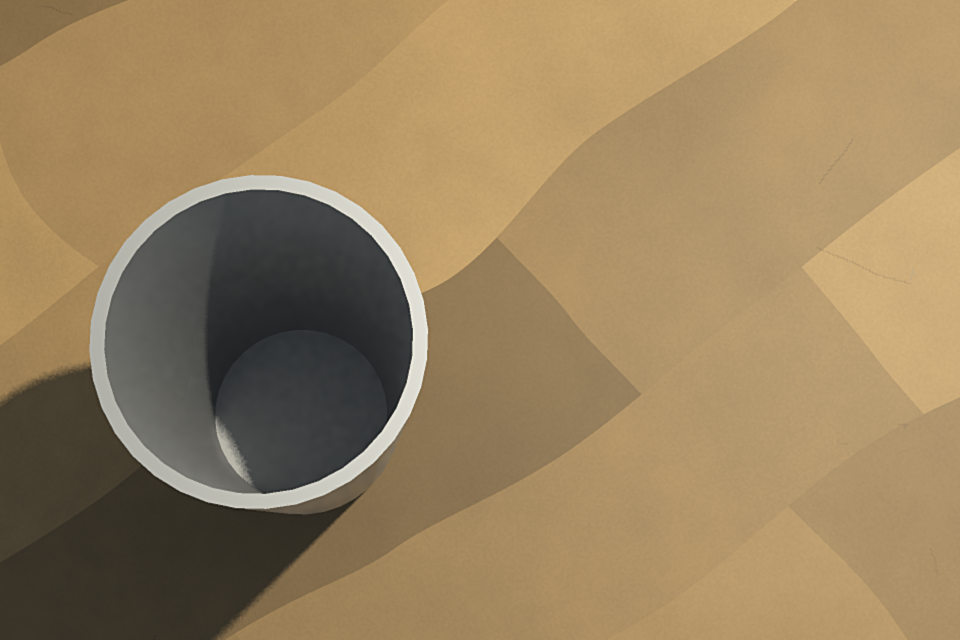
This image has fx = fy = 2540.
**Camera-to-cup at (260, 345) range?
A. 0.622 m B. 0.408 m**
A

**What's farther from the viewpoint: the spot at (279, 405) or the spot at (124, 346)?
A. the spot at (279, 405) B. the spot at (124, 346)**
A

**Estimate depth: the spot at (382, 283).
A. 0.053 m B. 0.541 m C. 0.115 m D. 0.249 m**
B

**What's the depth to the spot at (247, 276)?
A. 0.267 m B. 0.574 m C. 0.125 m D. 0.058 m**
B

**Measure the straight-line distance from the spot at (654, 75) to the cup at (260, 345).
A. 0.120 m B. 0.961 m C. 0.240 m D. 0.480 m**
A

